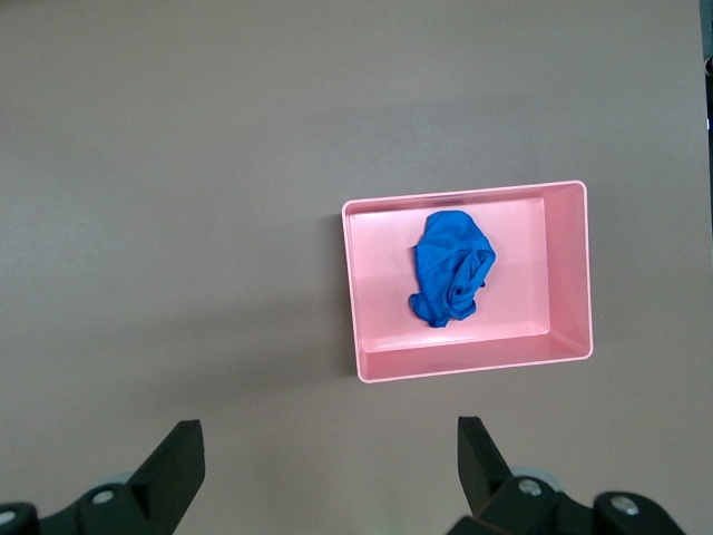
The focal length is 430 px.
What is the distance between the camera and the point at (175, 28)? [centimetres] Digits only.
61.1

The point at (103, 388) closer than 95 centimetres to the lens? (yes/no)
yes

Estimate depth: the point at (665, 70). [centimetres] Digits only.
64.4

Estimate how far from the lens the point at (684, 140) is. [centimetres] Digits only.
65.5

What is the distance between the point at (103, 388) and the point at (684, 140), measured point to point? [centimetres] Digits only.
97.1

